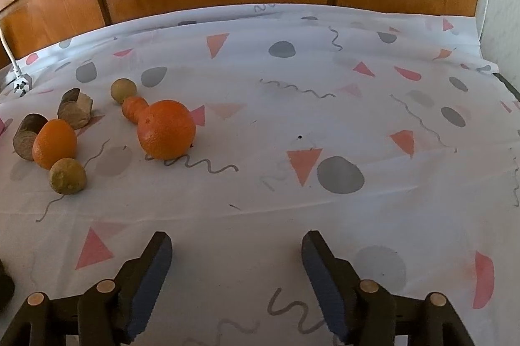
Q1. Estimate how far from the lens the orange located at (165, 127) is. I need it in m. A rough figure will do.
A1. 0.15

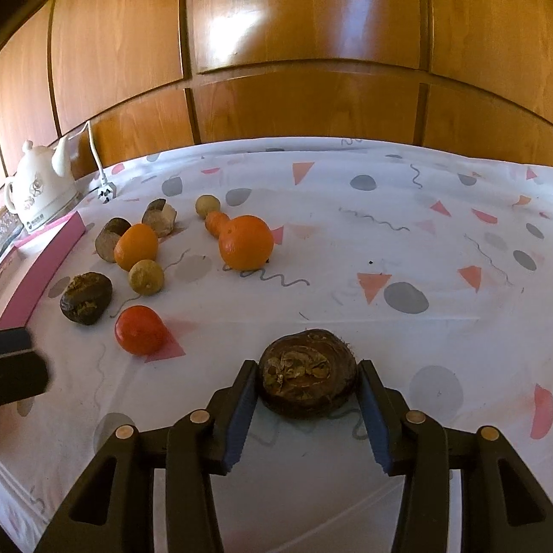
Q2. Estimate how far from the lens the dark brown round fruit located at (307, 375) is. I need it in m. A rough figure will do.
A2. 0.10

